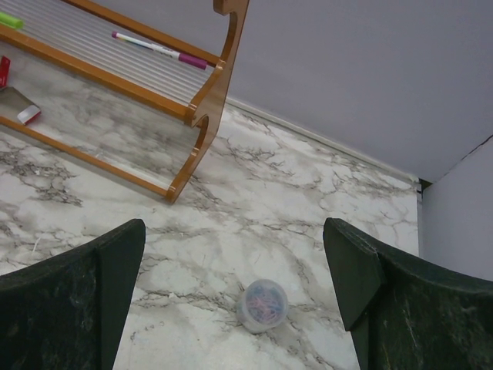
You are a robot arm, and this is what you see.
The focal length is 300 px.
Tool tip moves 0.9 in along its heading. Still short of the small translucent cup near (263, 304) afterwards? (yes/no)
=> Yes
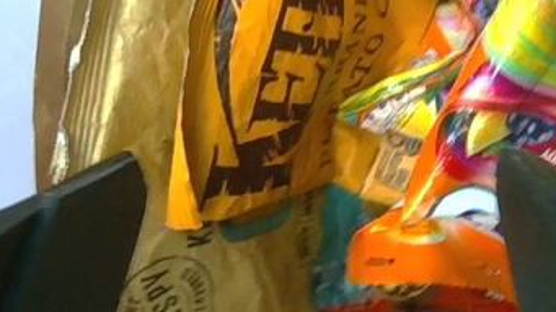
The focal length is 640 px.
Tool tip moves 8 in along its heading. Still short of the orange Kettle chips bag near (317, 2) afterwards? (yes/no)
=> No
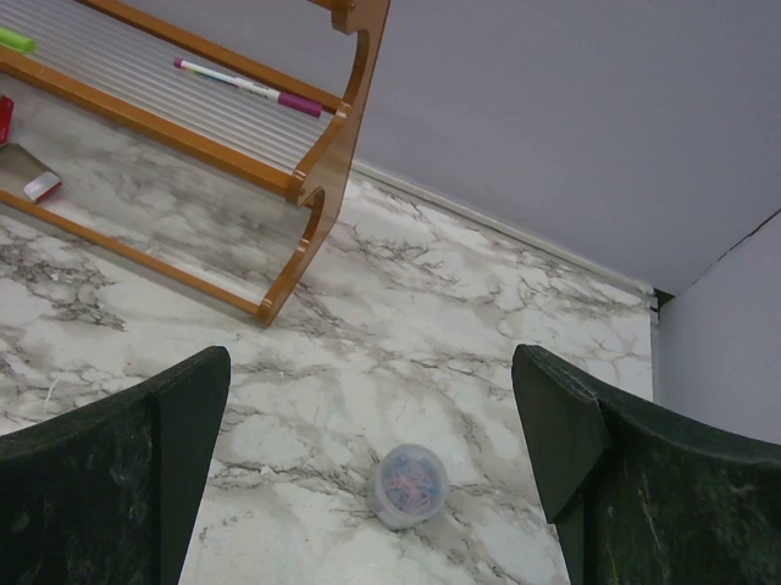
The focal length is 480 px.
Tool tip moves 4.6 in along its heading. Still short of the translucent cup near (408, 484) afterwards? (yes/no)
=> No
